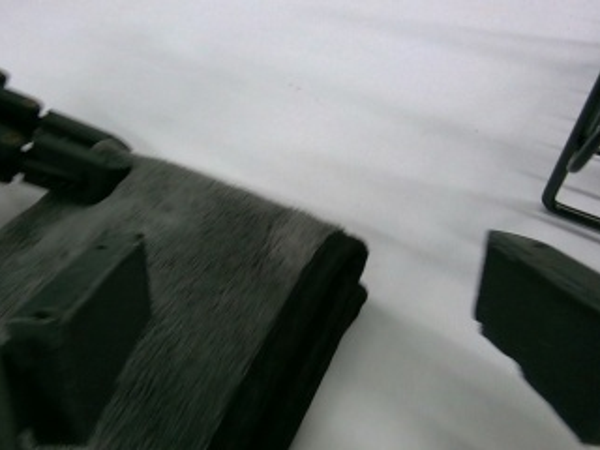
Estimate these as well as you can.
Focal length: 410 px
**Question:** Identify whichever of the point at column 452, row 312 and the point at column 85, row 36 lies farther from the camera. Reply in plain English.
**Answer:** The point at column 85, row 36 lies farther out.

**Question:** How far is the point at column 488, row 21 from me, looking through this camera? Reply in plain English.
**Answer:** It's roughly 0.227m from the lens.

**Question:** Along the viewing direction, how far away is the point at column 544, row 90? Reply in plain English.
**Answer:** Somewhere near 0.191m.

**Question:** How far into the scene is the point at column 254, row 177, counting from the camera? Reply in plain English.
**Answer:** It's about 0.191m away.

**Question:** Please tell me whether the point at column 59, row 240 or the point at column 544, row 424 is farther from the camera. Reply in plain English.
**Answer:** The point at column 59, row 240, it's more distant.

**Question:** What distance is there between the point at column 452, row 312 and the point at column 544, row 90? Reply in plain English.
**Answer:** Around 0.119m.

